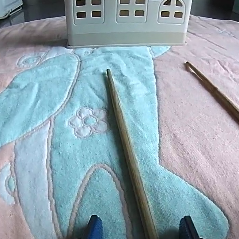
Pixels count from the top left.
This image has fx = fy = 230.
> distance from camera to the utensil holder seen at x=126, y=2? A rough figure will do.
30 cm
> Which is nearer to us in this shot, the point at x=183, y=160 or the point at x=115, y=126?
The point at x=183, y=160
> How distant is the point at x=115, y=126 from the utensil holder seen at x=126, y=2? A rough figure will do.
21 cm
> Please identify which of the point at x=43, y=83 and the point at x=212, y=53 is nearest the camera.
The point at x=43, y=83
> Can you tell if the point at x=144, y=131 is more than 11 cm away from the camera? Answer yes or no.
Yes
